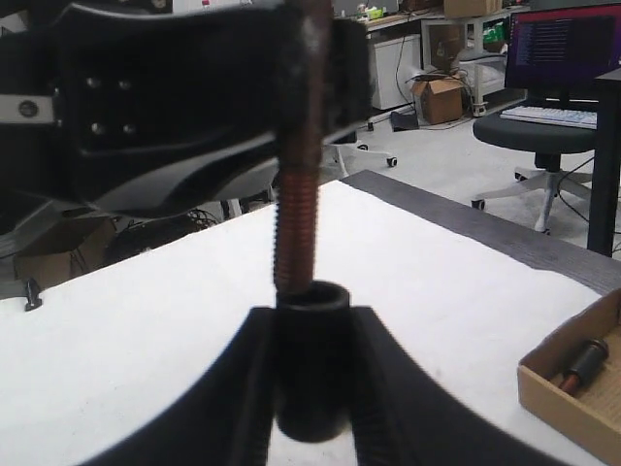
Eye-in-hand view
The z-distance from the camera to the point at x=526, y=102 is 212.3 cm.
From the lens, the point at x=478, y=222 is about 66.3 cm away.
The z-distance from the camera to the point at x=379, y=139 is 344.7 cm.
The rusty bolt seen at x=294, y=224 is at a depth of 10.3 cm.
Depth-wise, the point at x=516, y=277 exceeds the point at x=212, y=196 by 39.9 cm.
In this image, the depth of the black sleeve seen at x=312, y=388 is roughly 10.6 cm.
